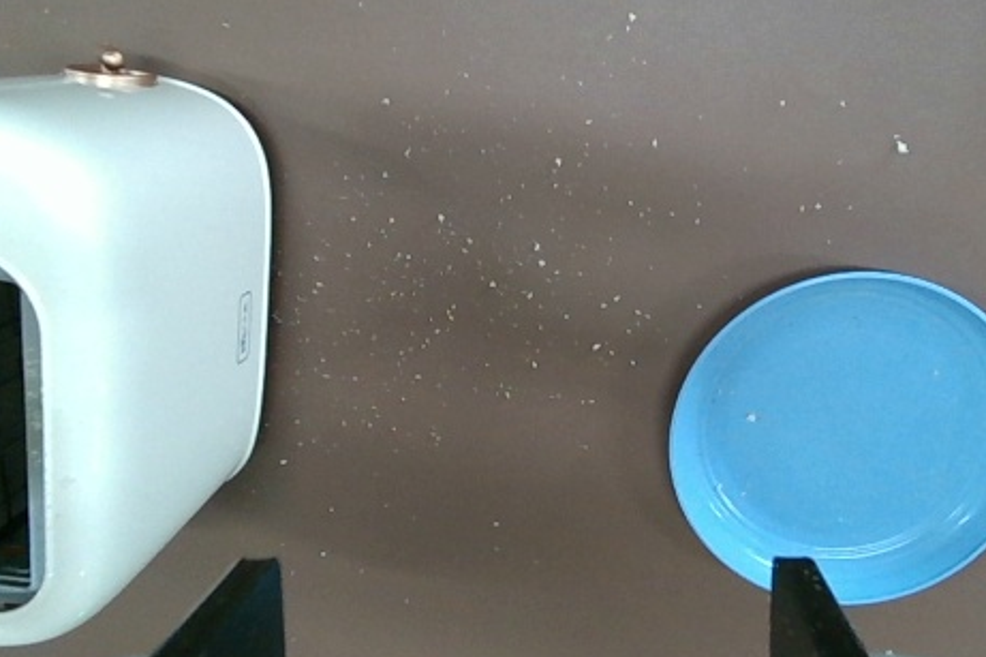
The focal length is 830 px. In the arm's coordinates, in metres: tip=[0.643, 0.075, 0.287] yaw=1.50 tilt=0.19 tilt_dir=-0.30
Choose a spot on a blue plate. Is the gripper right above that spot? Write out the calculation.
Blue plate: at (858, 422)
Spot straight below the gripper: (586, 227)
Error right in the image ~ 0.150 m
Error up in the image ~ -0.113 m
Image right, in the arm's axes = (cos(yaw), sin(yaw)) = (cos(1.50), sin(1.50)) = (0.071, 0.997)
Image up, in the arm's axes = (-sin(yaw), cos(yaw)) = (-0.997, 0.071)
Move = error right * image right + error up * image up = 0.150 * (0.071, 0.997) + (-0.113) * (-0.997, 0.071) = (0.123, 0.142) m
Target = tip + move = (0.643, 0.075) + (0.123, 0.142) = (0.766, 0.217) m
Distance to move = sqrt(0.123**2 + 0.142**2) = 0.188 m
Lined up (within 0.02 m)? 0.188 >= 0.02, so no
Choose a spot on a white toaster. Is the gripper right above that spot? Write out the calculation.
White toaster: at (84, 208)
Spot straight below the gripper: (586, 227)
Error right in the image ~ -0.171 m
Error up in the image ~ 0.047 m
Image right, in the arm's axes = (cos(yaw), sin(yaw)) = (cos(1.50), sin(1.50)) = (0.071, 0.997)
Image up, in the arm's axes = (-sin(yaw), cos(yaw)) = (-0.997, 0.071)
Move = error right * image right + error up * image up = -0.171 * (0.071, 0.997) + 0.047 * (-0.997, 0.071) = (-0.059, -0.167) m
Target = tip + move = (0.643, 0.075) + (-0.059, -0.167) = (0.584, -0.092) m
Distance to move = sqrt((-0.059)**2 + (-0.167)**2) = 0.177 m
Lined up (within 0.02 m)? 0.177 >= 0.02, so no
